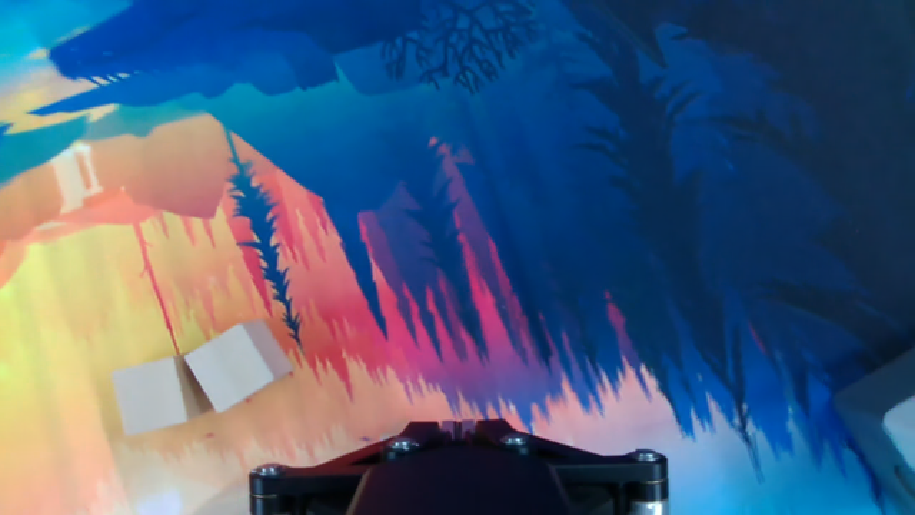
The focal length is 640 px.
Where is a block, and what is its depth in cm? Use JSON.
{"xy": [239, 362], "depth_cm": 29.2}
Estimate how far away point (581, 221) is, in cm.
31.7
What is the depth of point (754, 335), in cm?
31.2
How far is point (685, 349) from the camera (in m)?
0.31
